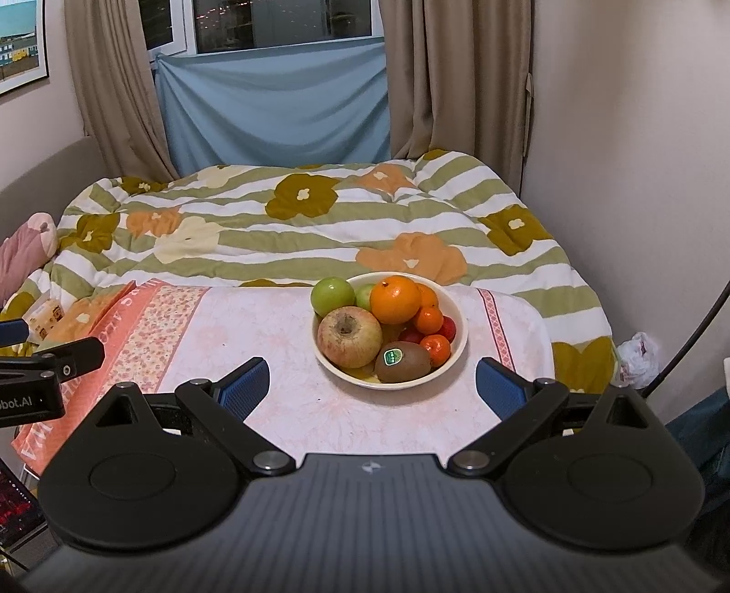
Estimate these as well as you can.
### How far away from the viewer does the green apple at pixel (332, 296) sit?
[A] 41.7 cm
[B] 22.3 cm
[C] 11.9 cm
[A] 41.7 cm

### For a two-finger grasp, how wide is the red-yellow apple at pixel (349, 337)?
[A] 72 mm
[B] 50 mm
[A] 72 mm

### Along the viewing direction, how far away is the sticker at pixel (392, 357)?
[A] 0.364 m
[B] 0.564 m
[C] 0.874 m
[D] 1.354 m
[A] 0.364 m

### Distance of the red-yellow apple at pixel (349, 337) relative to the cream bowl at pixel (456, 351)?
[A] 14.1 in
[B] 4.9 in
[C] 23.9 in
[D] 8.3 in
[B] 4.9 in

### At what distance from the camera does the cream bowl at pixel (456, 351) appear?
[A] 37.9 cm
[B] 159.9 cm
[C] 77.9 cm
[A] 37.9 cm

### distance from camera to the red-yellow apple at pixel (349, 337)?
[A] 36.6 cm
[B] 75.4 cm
[A] 36.6 cm

